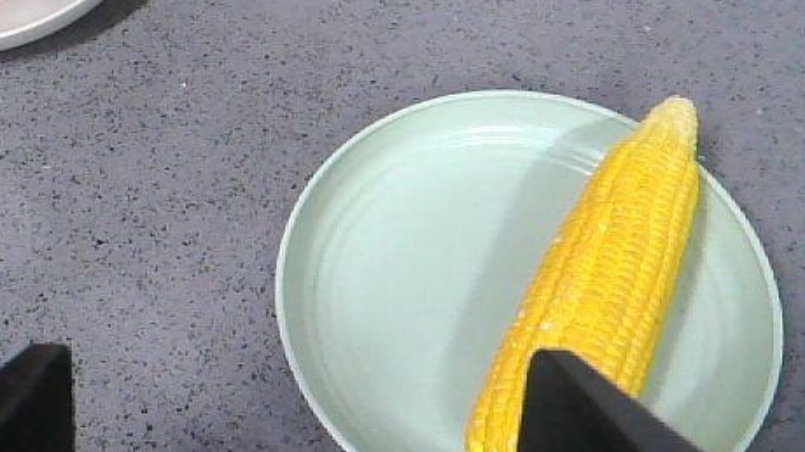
### How far left/right must the TCP travel to sit in line with the pale green plate near [410, 256], in metres?
right: 0.05 meters

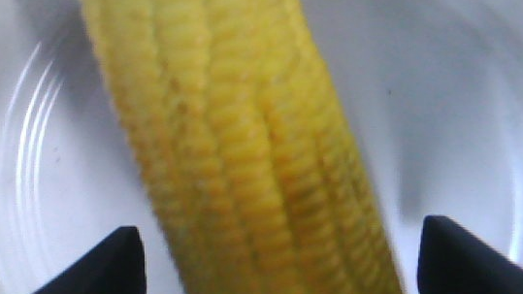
### How far left/right must the TCP travel to sit in line with the white plate near [506, 94], in metres?
right: 0.06 meters

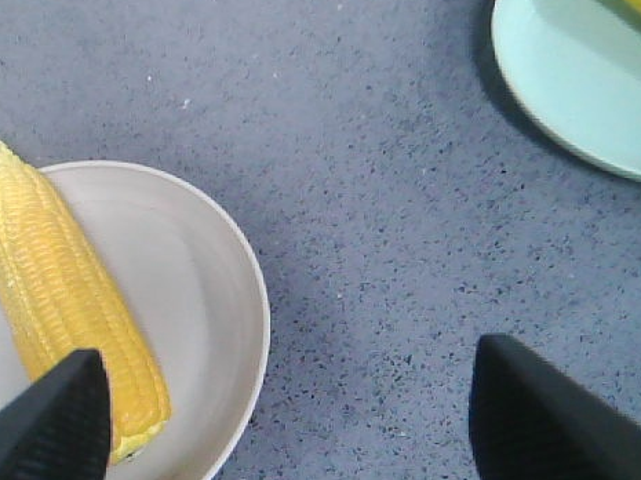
### How far left/right must the TCP travel to sit in line with the beige plate near [210, 287], in metres?
left: 0.04 meters

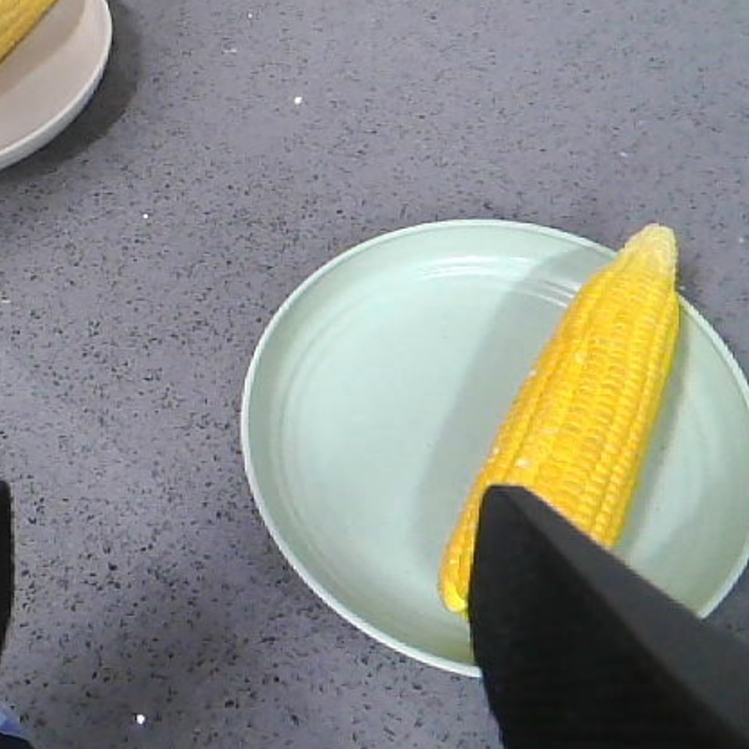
### How far left/right must the TCP travel to sit in line with the green plate near [359, 389], in metres?
right: 0.05 meters

